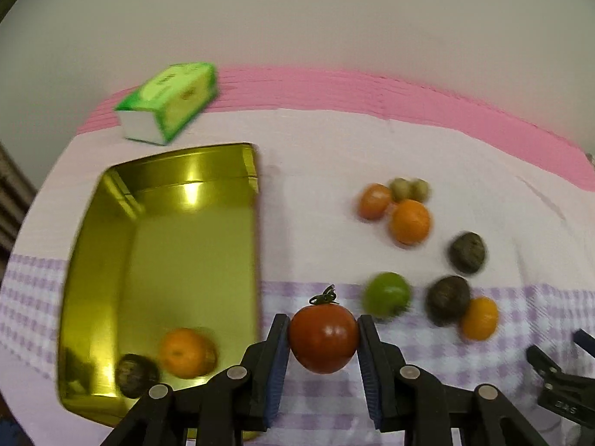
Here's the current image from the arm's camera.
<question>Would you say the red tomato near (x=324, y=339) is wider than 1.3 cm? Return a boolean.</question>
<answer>True</answer>
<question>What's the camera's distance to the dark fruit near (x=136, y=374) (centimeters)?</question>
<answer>15.0 cm.</answer>
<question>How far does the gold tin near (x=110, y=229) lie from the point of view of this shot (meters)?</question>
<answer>0.215 m.</answer>
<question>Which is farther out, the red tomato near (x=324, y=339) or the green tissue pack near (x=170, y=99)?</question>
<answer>The green tissue pack.</answer>
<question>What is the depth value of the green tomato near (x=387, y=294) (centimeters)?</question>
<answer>19.0 cm.</answer>
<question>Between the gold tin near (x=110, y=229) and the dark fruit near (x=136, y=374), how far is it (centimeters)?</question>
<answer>16.0 cm.</answer>
